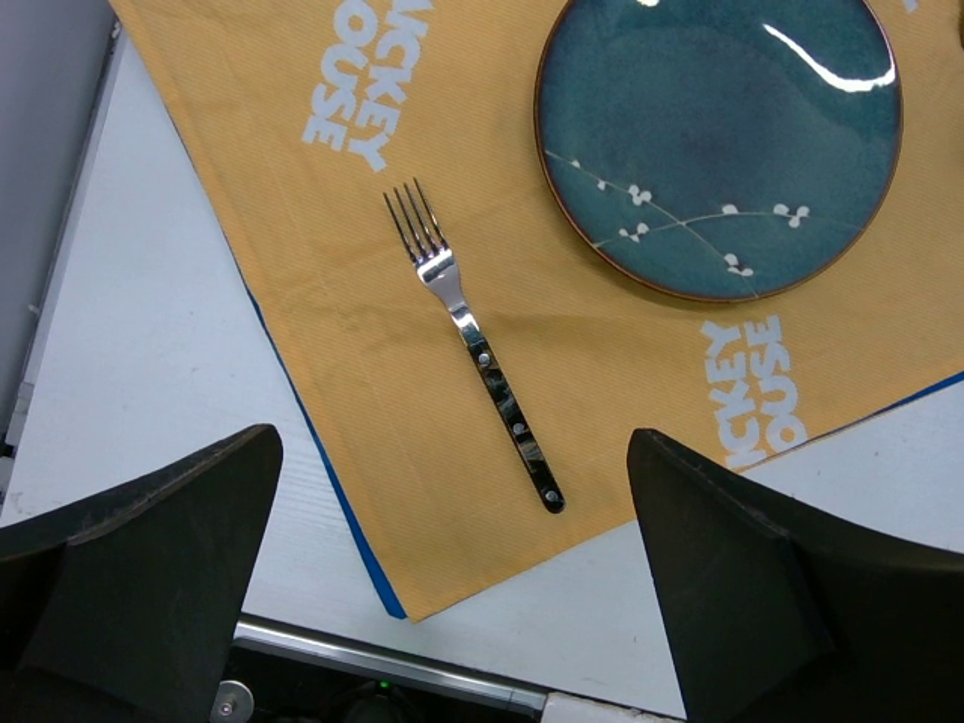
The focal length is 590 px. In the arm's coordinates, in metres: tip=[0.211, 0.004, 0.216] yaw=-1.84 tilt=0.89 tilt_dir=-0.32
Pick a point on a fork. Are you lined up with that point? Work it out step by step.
Fork: pixel (427, 244)
Spot straight below the gripper: (446, 400)
Gap right in the picture ~ -0.012 m
Gap up in the picture ~ 0.092 m
Picture right, in the arm's axes = (cos(yaw), sin(yaw)) = (cos(-1.84), sin(-1.84)) = (-0.266, -0.964)
Picture up, in the arm's axes = (-sin(yaw), cos(yaw)) = (0.964, -0.266)
Move = gap right * picture right + gap up * picture up = -0.012 * (-0.266, -0.964) + 0.092 * (0.964, -0.266) = (0.092, -0.013) m
Target = tip + move = (0.211, 0.004) + (0.092, -0.013) = (0.303, -0.009) m
Distance to move = sqrt(0.092**2 + (-0.013)**2) = 0.093 m
Lined up (within 0.02 m)? 0.093 >= 0.02, so no
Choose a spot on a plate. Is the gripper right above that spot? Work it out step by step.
Plate: pixel (717, 136)
Spot straight below the gripper: (446, 400)
Gap right in the picture ~ 0.161 m
Gap up in the picture ~ 0.160 m
Picture right, in the arm's axes = (cos(yaw), sin(yaw)) = (cos(-1.84), sin(-1.84)) = (-0.266, -0.964)
Picture up, in the arm's axes = (-sin(yaw), cos(yaw)) = (0.964, -0.266)
Move = gap right * picture right + gap up * picture up = 0.161 * (-0.266, -0.964) + 0.160 * (0.964, -0.266) = (0.111, -0.198) m
Target = tip + move = (0.211, 0.004) + (0.111, -0.198) = (0.322, -0.194) m
Distance to move = sqrt(0.111**2 + (-0.198)**2) = 0.227 m
Lined up (within 0.02 m)? 0.227 >= 0.02, so no
